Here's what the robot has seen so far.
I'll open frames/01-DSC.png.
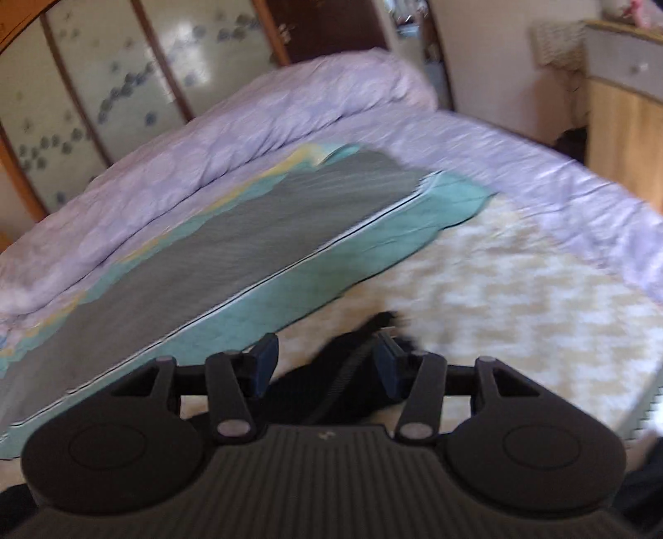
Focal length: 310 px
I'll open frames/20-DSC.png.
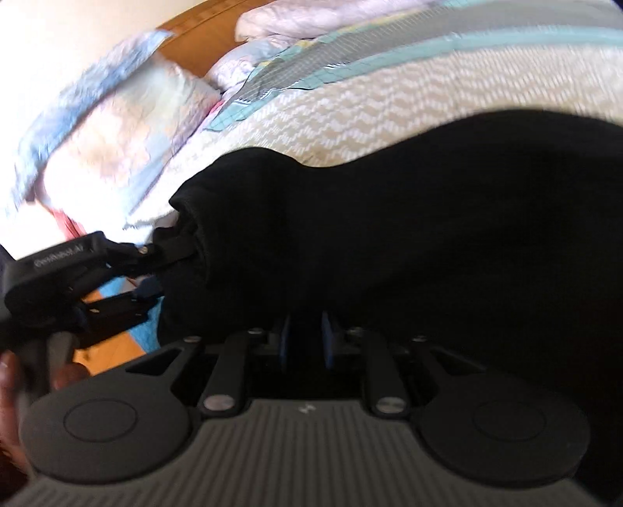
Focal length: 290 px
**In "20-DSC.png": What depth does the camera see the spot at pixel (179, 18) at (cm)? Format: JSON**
{"estimate_cm": 94.7}

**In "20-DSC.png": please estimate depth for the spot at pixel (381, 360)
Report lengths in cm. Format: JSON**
{"estimate_cm": 7.6}

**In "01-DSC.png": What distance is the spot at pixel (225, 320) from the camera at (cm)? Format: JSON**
{"estimate_cm": 38.4}

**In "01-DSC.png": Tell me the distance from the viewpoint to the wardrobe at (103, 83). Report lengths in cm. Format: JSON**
{"estimate_cm": 137.1}

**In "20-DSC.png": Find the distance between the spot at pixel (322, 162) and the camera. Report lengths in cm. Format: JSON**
{"estimate_cm": 26.3}

